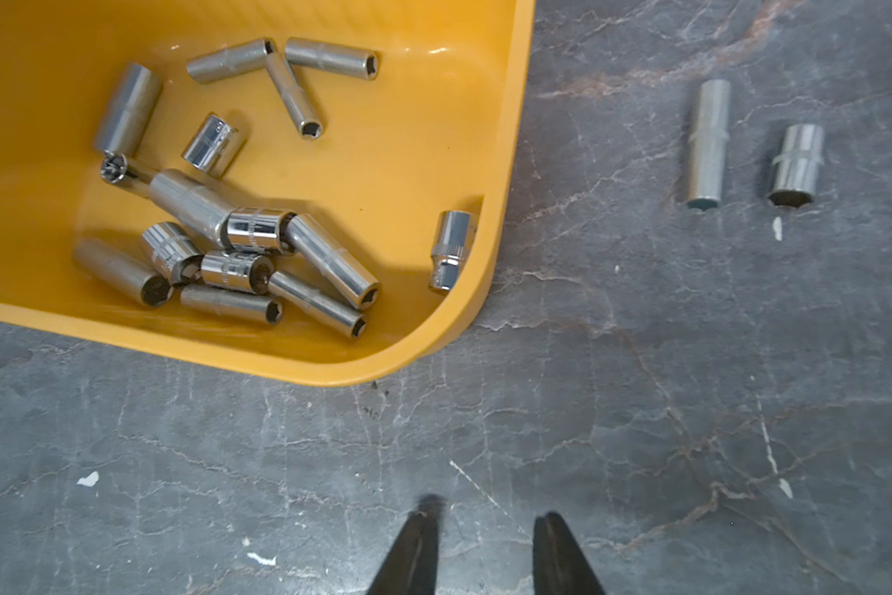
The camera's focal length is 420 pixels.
Q: Does a rightward nudge carry the thin socket at [115, 267] away from the centre or toward the centre of the image?
A: toward the centre
Q: Would the centre of the photo get closer to the thin socket at [115, 267] if the thin socket at [115, 267] were nudged slightly rightward?
A: yes
